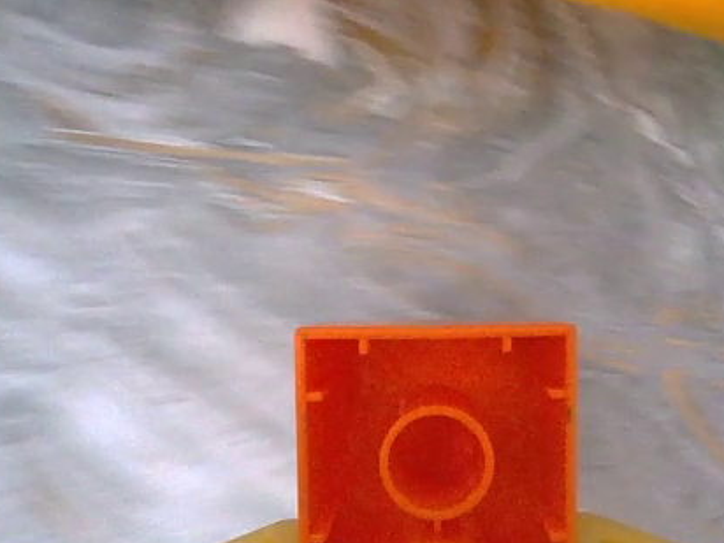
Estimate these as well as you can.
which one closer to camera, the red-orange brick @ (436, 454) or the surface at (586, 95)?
red-orange brick @ (436, 454)
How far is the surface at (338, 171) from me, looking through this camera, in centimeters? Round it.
14
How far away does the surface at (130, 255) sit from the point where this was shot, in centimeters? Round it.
15
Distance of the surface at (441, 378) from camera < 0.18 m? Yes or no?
yes
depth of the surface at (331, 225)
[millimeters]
141
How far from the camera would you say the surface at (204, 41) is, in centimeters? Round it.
15
